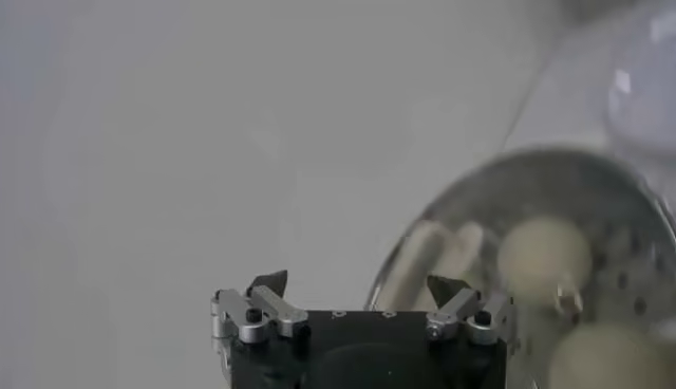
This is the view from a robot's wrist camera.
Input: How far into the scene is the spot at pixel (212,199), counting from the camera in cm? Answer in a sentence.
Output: In camera coordinates, the spot at pixel (212,199) has a depth of 53.4cm.
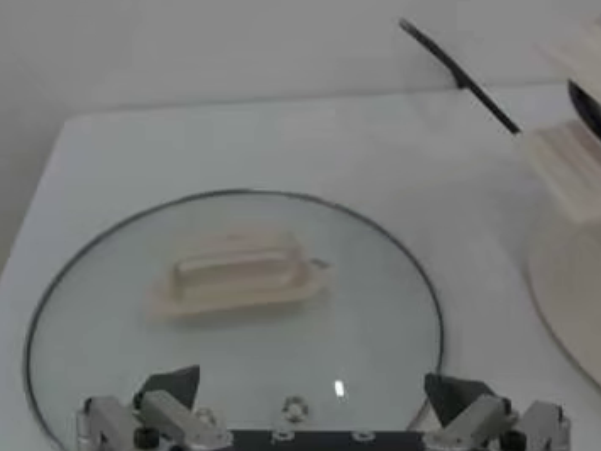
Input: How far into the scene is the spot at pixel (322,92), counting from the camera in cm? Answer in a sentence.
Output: In camera coordinates, the spot at pixel (322,92) has a depth of 62.6cm.
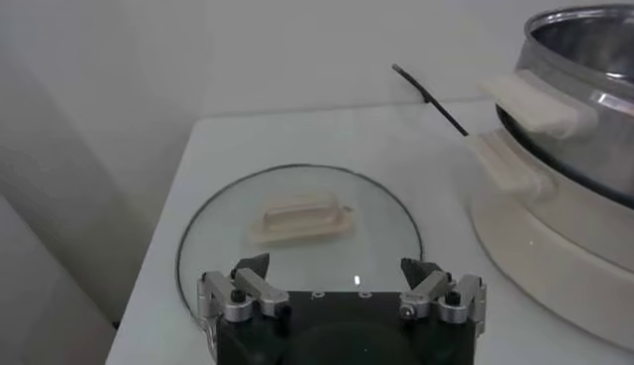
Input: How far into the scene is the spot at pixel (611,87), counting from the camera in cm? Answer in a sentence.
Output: In camera coordinates, the spot at pixel (611,87) has a depth of 20.8cm.
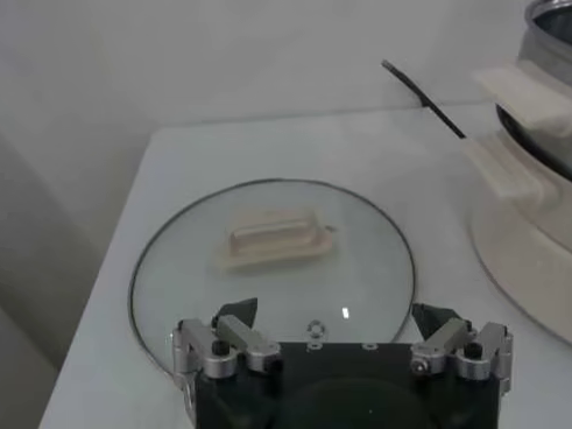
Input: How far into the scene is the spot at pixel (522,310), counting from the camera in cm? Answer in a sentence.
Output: In camera coordinates, the spot at pixel (522,310) has a depth of 32.5cm.
